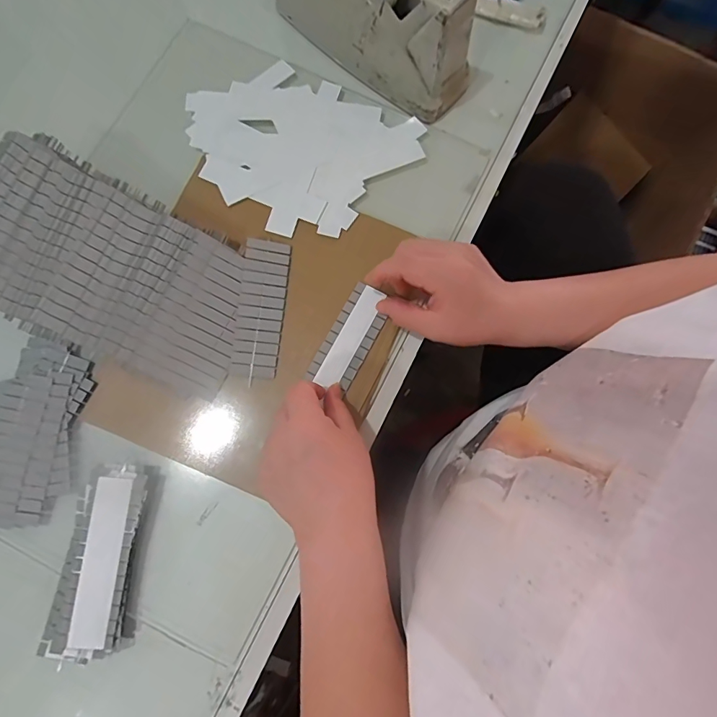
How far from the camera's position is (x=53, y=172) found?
0.361 metres

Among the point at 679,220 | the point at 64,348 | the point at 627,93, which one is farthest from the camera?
the point at 679,220

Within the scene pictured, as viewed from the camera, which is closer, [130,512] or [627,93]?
[130,512]

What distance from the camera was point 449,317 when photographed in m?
0.352

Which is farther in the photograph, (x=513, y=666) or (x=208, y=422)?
(x=208, y=422)

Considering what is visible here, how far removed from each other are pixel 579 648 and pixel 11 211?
18.66 inches

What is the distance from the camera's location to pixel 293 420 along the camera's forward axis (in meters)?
0.313

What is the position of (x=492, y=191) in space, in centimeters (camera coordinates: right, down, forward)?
(13.3, -16.6, 43.7)

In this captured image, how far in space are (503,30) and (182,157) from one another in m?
0.359

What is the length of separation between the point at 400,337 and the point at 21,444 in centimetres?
33.3

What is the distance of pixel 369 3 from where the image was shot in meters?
0.390

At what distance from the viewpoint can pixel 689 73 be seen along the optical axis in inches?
30.54

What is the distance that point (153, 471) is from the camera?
374mm

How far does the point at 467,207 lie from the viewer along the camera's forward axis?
0.434 meters

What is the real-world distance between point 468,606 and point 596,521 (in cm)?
8.5

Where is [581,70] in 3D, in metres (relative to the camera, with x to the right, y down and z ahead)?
(0.431, -0.556, 0.849)

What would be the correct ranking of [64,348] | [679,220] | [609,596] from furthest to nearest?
[679,220] → [64,348] → [609,596]

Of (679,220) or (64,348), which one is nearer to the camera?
(64,348)

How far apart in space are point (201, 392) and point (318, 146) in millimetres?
260

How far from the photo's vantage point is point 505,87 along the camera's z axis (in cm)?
45.7

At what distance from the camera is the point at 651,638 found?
0.595 feet

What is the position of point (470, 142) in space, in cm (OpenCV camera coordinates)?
(11.2, -21.6, 44.0)

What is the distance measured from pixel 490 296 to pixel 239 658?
351 millimetres
